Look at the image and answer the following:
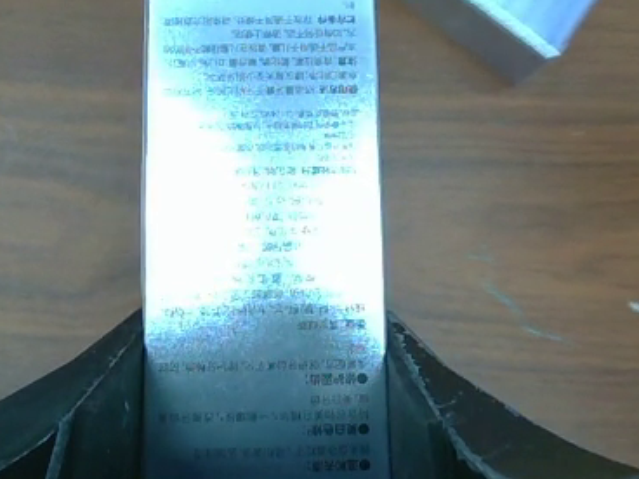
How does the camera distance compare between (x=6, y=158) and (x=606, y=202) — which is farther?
(x=606, y=202)

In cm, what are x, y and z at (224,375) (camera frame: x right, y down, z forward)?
(-1.7, 2.4, 12.1)

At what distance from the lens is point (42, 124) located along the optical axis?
26.5 centimetres

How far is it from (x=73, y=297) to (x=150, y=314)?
0.154 metres

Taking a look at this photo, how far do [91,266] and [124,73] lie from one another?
7.9 cm

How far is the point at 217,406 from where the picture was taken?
0.120m

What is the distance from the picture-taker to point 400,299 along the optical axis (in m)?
0.277

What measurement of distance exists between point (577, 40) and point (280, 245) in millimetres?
226

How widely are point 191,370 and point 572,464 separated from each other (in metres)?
0.070

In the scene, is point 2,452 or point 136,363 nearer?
point 2,452

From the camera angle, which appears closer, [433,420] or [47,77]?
[433,420]

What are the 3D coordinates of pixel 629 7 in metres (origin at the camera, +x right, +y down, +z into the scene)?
(0.138, -0.104, 0.299)

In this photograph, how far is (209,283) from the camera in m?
0.123

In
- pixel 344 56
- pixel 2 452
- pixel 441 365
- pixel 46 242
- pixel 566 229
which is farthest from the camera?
pixel 566 229

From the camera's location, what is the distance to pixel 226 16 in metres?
0.131

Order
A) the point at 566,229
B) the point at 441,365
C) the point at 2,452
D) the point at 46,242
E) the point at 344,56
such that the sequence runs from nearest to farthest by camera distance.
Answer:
the point at 2,452 → the point at 441,365 → the point at 344,56 → the point at 46,242 → the point at 566,229

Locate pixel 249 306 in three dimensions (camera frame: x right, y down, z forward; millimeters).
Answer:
(-13, 12, 123)

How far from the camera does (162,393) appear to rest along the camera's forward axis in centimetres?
12.0

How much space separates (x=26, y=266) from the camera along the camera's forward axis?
0.856 ft

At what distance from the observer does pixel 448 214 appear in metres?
0.282

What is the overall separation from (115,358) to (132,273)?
0.161 m

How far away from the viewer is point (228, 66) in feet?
0.424

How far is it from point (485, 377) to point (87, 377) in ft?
0.683
